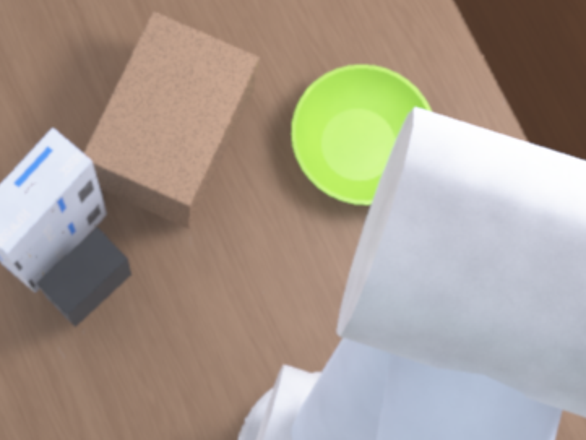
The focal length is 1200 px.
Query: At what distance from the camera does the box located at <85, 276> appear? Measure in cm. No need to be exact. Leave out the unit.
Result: 95
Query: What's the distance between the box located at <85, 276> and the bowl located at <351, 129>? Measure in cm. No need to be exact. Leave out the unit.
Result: 28
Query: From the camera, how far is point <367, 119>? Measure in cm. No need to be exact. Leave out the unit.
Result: 108
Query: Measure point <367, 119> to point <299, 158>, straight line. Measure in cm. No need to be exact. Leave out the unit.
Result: 9
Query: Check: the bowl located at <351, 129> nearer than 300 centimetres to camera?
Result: Yes
